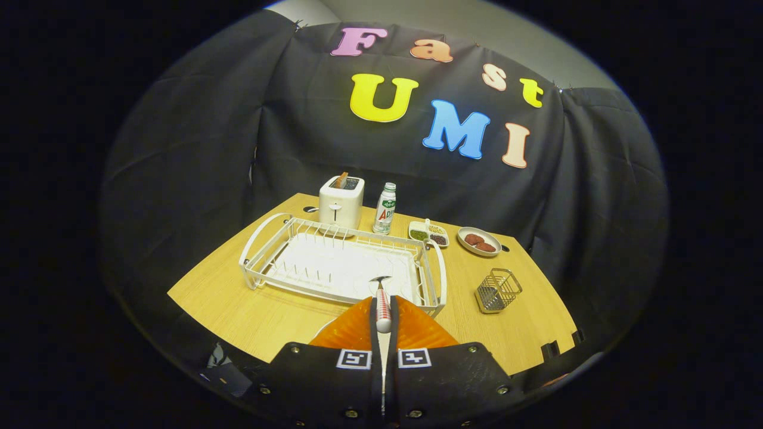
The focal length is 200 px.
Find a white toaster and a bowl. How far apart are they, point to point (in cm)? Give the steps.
White toaster: pixel (340, 200), depth ≈ 56.2 cm
Bowl: pixel (467, 230), depth ≈ 80.4 cm
Difference in the image plane ≈ 50.4 cm
Depth difference = 80.4 - 56.2 = 24.2 cm
Distance = √(difference in the image plane² + depth difference²) = √(50.4² + 24.2²) = 55.9 cm
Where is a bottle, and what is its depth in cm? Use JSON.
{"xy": [385, 207], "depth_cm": 63.6}
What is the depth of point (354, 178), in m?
0.744
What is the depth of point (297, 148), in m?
0.861
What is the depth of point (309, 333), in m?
0.294
